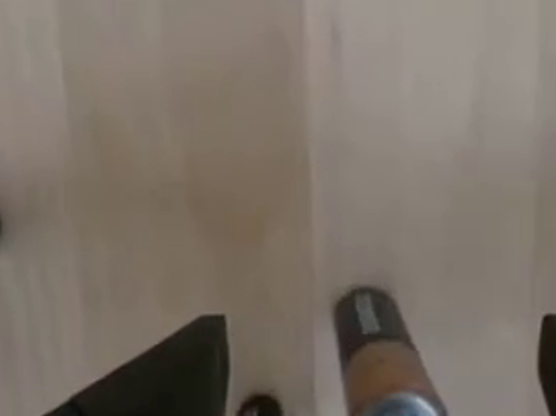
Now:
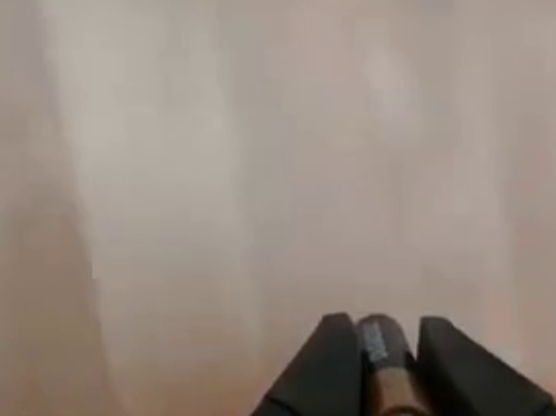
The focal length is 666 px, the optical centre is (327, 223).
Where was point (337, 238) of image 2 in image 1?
out of view
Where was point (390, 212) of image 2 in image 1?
out of view
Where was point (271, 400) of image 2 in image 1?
on the gripper
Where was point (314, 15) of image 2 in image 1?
out of view
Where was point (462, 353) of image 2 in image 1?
on the gripper
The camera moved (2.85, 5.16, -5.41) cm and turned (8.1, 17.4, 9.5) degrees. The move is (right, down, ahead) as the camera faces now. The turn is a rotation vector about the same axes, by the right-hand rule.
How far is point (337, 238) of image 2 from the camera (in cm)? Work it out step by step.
Match in image 1: out of view, so can't triangulate
Depth ≈ 19.7 cm
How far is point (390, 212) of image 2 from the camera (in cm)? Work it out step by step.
Match in image 1: out of view, so can't triangulate
Depth ≈ 20.2 cm
